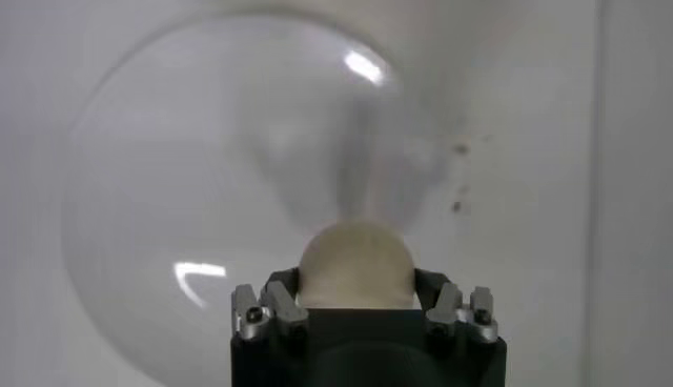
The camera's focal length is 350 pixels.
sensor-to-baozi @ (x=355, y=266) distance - 21 centimetres
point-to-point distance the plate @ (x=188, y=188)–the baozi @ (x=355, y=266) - 17 centimetres
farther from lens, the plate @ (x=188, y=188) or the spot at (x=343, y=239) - The plate @ (x=188, y=188)
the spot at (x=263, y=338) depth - 14 centimetres
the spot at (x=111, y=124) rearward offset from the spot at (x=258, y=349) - 13 centimetres
